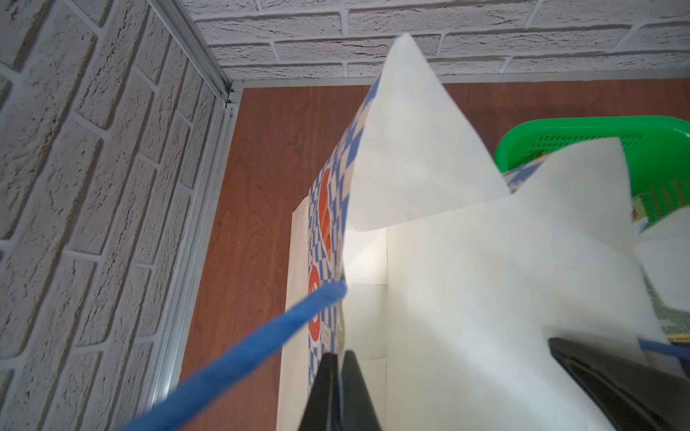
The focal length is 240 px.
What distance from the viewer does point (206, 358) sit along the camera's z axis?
1.259 ft

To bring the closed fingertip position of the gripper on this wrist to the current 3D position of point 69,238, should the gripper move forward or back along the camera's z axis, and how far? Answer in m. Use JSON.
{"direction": "forward", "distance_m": 0.201}

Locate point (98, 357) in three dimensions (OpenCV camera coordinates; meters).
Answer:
(-0.337, 0.177, 0.335)

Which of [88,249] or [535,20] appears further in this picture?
[535,20]

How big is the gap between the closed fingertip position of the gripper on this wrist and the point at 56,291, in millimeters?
387

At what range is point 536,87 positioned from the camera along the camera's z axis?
0.461 m

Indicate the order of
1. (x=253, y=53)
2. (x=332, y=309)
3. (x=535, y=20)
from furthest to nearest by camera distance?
(x=253, y=53), (x=535, y=20), (x=332, y=309)

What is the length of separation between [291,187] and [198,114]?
25.7cm

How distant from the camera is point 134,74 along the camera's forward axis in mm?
362

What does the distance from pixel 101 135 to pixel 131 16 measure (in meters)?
0.178

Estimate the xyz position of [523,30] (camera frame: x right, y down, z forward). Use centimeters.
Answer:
(31.6, -30.9, 41.6)

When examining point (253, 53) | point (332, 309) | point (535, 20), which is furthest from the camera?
point (253, 53)

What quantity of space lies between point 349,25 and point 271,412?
60.1 cm

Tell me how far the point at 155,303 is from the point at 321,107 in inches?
18.20

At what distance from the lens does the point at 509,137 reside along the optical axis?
1.218ft

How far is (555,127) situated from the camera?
355 millimetres

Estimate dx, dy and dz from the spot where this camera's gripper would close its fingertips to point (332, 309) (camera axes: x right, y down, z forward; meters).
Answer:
(-0.003, -0.017, 0.003)

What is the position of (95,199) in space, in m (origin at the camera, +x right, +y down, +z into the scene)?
(-0.326, -0.028, 0.321)

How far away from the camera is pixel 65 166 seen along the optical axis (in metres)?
0.288

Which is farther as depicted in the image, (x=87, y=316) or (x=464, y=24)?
(x=464, y=24)

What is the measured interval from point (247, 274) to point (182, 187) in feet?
0.709

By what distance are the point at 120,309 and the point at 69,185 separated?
0.590 feet

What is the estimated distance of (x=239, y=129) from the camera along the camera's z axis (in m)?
0.507

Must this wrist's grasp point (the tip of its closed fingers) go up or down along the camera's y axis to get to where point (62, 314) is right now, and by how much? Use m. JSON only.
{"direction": "down", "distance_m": 0.054}

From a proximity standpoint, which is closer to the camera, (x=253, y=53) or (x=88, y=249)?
(x=88, y=249)

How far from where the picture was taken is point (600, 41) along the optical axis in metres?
0.414

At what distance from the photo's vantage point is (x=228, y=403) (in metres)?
0.362
